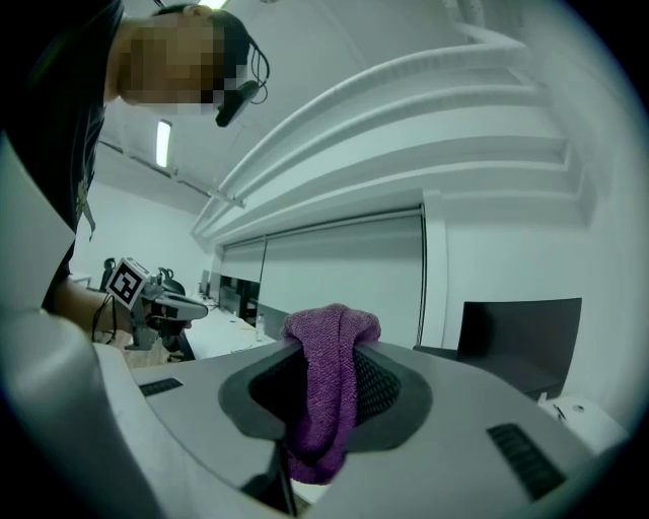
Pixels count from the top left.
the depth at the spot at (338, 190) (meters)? ~1.08 meters
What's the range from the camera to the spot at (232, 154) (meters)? ~2.07 meters
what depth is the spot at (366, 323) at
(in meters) ~0.10 meters
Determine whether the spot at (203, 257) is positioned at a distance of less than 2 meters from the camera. no
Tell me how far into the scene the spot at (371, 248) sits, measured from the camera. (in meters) ~1.05 meters
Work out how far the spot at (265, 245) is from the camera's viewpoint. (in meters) ~1.87 meters
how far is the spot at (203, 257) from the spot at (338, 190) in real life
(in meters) ~3.48 meters
